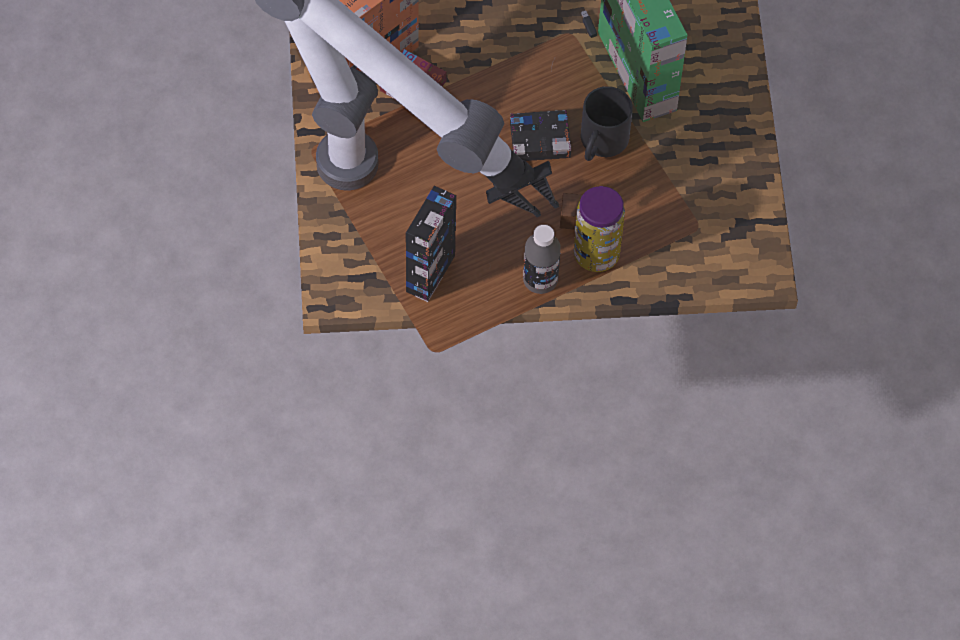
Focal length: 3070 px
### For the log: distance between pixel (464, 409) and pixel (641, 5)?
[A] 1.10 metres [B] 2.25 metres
A

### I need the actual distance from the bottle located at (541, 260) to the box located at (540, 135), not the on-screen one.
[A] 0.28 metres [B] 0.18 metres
A

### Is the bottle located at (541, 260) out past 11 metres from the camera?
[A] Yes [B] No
B

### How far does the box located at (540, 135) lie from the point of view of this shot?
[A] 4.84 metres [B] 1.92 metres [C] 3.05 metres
A

